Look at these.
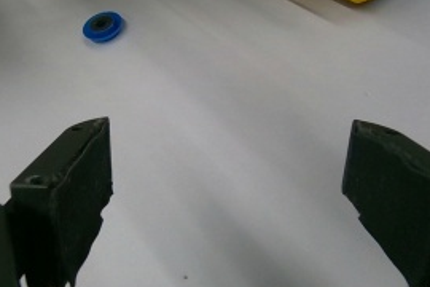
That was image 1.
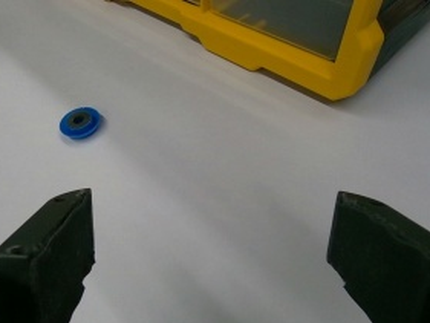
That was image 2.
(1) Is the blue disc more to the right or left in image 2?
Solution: left
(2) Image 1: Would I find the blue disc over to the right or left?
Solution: left
